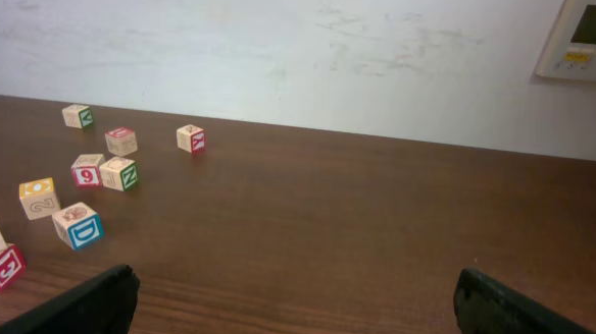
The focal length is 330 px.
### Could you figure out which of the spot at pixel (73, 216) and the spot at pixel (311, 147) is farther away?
Of the spot at pixel (73, 216) and the spot at pixel (311, 147), the more distant from the viewpoint is the spot at pixel (311, 147).

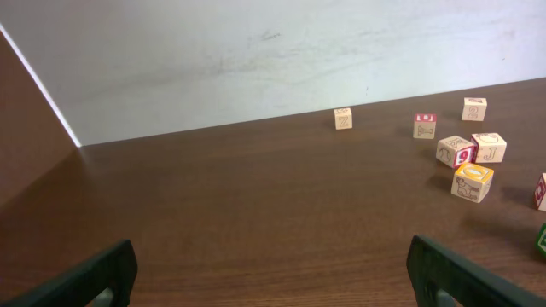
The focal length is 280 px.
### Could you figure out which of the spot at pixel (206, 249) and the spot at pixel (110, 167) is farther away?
Of the spot at pixel (206, 249) and the spot at pixel (110, 167), the more distant from the viewpoint is the spot at pixel (110, 167).

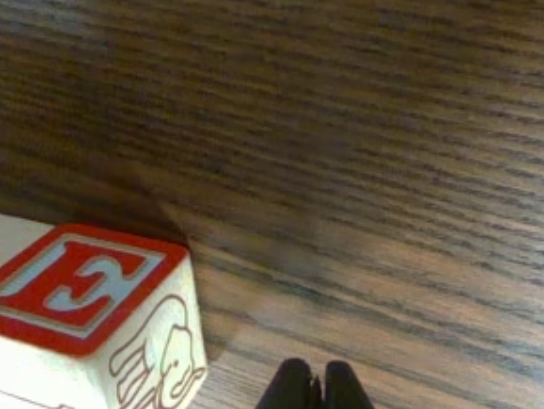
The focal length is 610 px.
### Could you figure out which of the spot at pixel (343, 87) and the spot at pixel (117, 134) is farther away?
Of the spot at pixel (343, 87) and the spot at pixel (117, 134), the more distant from the viewpoint is the spot at pixel (117, 134).

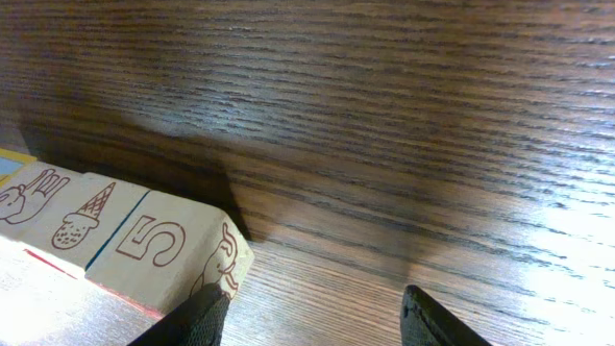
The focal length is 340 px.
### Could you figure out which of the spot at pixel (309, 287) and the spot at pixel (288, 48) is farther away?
Of the spot at pixel (309, 287) and the spot at pixel (288, 48), the more distant from the viewpoint is the spot at pixel (309, 287).

